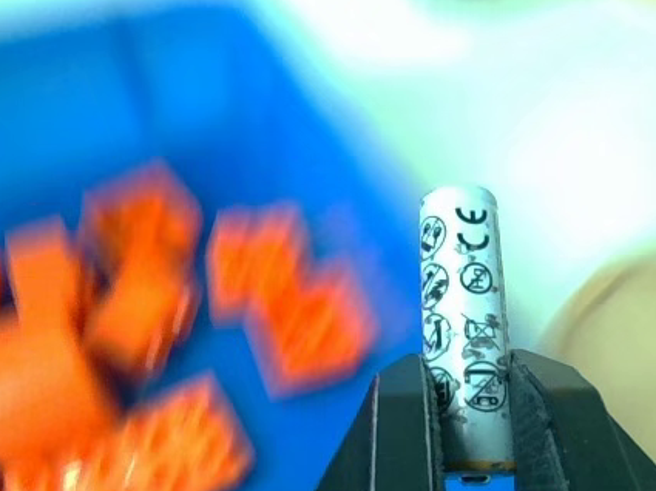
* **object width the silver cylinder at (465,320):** 1.4 cm
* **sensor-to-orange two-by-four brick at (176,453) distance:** 18.0 cm
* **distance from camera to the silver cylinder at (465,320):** 9.9 cm
